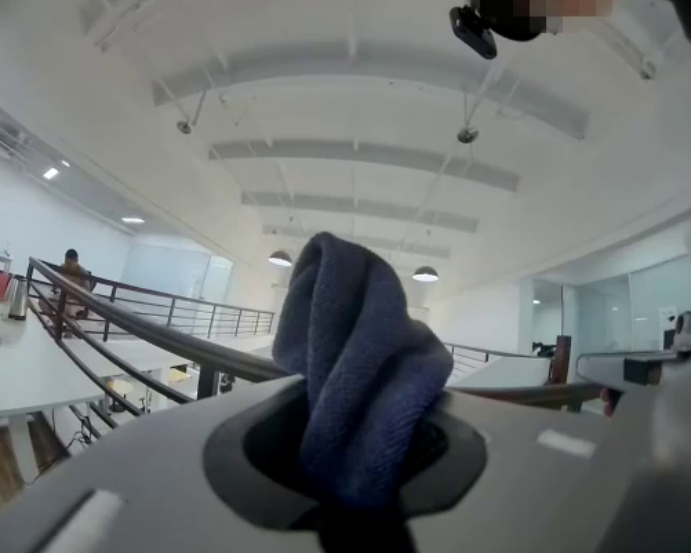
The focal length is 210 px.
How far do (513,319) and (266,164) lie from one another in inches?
175.66

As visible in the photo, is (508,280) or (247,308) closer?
(508,280)

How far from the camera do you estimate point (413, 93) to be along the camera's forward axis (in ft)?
5.331

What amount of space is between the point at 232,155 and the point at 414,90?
260.8 cm

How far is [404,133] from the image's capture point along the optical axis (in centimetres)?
214.8

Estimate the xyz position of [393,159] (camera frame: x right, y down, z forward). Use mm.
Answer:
(635, -1546, 2513)

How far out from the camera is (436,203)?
129.69 inches

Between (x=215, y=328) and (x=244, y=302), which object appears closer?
(x=215, y=328)

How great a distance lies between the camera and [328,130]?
2.293m

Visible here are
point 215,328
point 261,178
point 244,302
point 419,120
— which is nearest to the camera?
point 419,120

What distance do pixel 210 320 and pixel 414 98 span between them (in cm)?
486.0

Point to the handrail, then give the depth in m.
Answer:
[152, 335], 0.475 m

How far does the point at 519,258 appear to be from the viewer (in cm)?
239.3

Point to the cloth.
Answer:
[359,367]

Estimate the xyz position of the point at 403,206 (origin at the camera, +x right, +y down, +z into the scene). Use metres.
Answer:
(1.042, -1.270, 3.595)

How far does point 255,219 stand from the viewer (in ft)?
15.684

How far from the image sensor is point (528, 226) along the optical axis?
2219mm

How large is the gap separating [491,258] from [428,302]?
3.168 m

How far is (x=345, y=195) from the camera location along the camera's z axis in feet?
11.821
